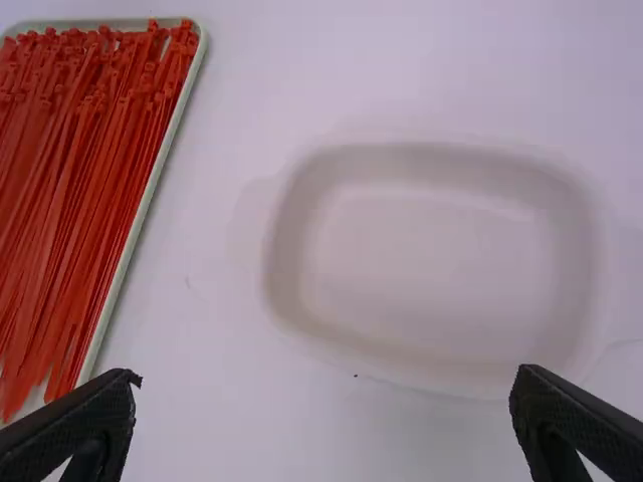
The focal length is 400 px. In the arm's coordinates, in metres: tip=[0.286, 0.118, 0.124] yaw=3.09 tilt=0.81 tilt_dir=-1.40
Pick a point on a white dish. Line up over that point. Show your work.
White dish: pixel (432, 260)
Spot straight below the gripper: (381, 385)
Gap right in the picture ≈ 0.033 m
Gap up in the picture ≈ 0.077 m
Picture right, in the arm's axes = (cos(yaw), sin(yaw)) = (cos(3.09), sin(3.09)) = (-0.999, 0.052)
Picture up, in the arm's axes = (-sin(yaw), cos(yaw)) = (-0.052, -0.999)
Move = gap right × picture right + gap up × picture up = 0.033 × (-0.999, 0.052) + 0.077 × (-0.052, -0.999) = (-0.037, -0.075) m
Goal = tip + move = (0.286, 0.118) + (-0.037, -0.075) = (0.249, 0.043) m
Length of the move = √((-0.037)² + (-0.075)²) = 0.084 m
Lined up before the move (within 0.02 m)? 0.084 ≥ 0.02, so no
